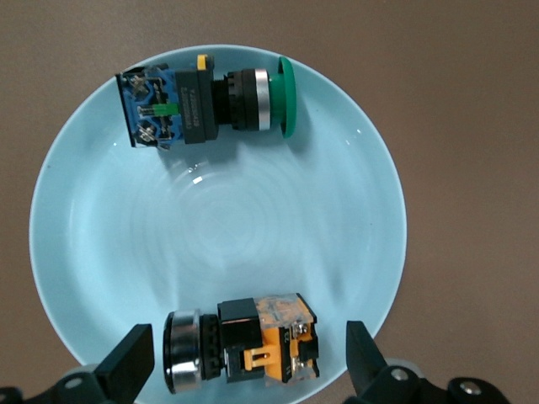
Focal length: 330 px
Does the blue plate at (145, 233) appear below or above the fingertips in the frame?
In the frame, the blue plate at (145, 233) is above the fingertips.
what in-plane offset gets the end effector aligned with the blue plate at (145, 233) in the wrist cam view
Depth aside, aligning with the blue plate at (145, 233) needs a move of 58 millimeters to the left and 46 millimeters up.
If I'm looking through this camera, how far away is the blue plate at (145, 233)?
The distance from the camera to the blue plate at (145, 233) is 176 millimeters.
